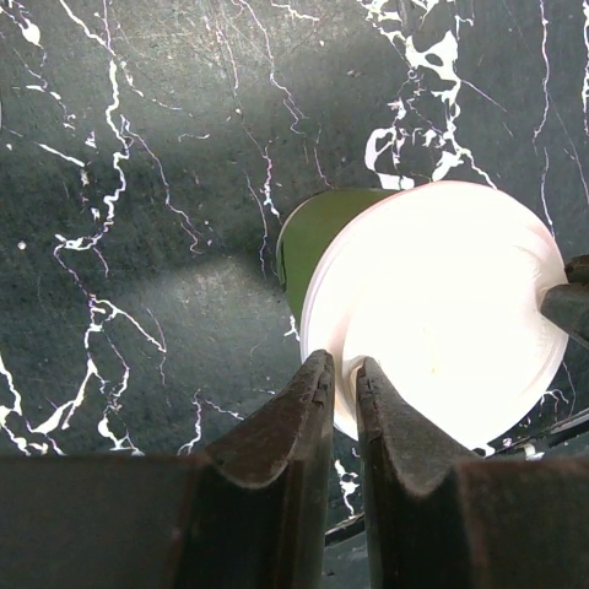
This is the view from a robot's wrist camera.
With a horizontal ruler's zero at the left edge of the photo, which has the smaller reading, the white lid near (442,307) or the dark green cup near (313,238)?
the dark green cup
Is the dark green cup near (313,238) the wrong answer to 'which is more to the left in this image, the dark green cup near (313,238) or the white lid near (442,307)?'
no
